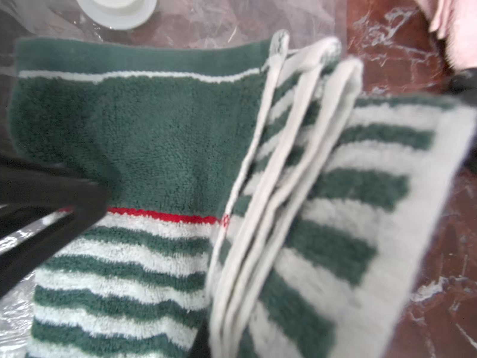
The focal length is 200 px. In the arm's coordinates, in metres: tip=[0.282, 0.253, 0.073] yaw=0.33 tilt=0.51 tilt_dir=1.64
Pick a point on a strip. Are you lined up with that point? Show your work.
Strip: at (102, 286)
Spot straight below the gripper: (236, 295)
Offset right in the image: about -0.070 m
Offset up in the image: about -0.004 m
Image right, in the arm's axes = (cos(yaw), sin(yaw)) = (cos(0.33), sin(0.33)) = (0.946, 0.324)
Image up, in the arm's axes = (-sin(yaw), cos(yaw)) = (-0.324, 0.946)
Move = offset right * image right + offset up * image up = -0.070 * (0.946, 0.324) + (-0.004) * (-0.324, 0.946) = (-0.065, -0.026) m
New position = tip + move = (0.282, 0.253) + (-0.065, -0.026) = (0.217, 0.227) m
Length of the move = sqrt((-0.065)^2 + (-0.026)^2) = 0.070 m
Lined up (within 0.02 m)? 0.070 >= 0.02, so no
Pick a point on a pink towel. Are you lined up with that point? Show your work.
Pink towel: at (470, 21)
Spot straight below the gripper: (236, 295)
Offset right in the image: about 0.204 m
Offset up in the image: about 0.179 m
Image right, in the arm's axes = (cos(yaw), sin(yaw)) = (cos(0.33), sin(0.33)) = (0.946, 0.324)
Image up, in the arm's axes = (-sin(yaw), cos(yaw)) = (-0.324, 0.946)
Move = offset right * image right + offset up * image up = 0.204 * (0.946, 0.324) + 0.179 * (-0.324, 0.946) = (0.135, 0.235) m
New position = tip + move = (0.282, 0.253) + (0.135, 0.235) = (0.417, 0.488) m
Length of the move = sqrt(0.135^2 + 0.235^2) = 0.271 m
Lined up (within 0.02 m)? 0.271 >= 0.02, so no
